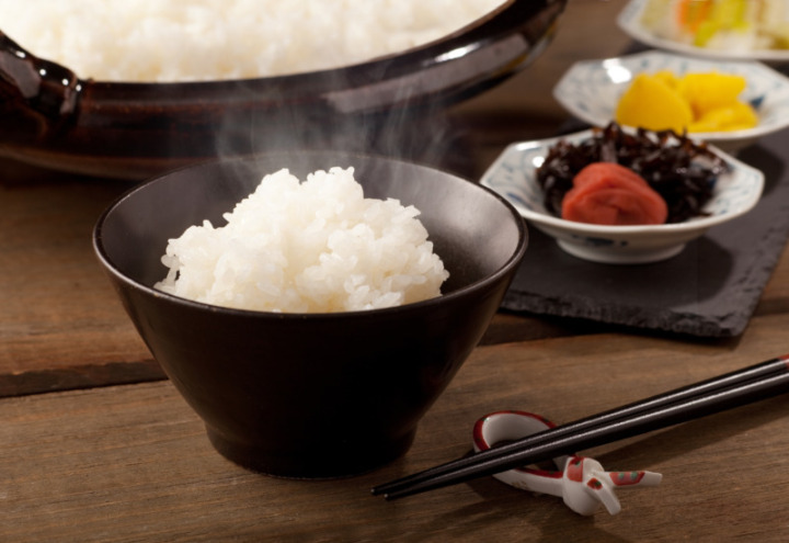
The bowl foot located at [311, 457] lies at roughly 39.0 centimetres from the camera.
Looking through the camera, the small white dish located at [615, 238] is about 50.6 centimetres away.
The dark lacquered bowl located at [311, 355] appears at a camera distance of 35.6 centimetres.
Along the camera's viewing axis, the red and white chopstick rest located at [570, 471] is 37.9 centimetres out.
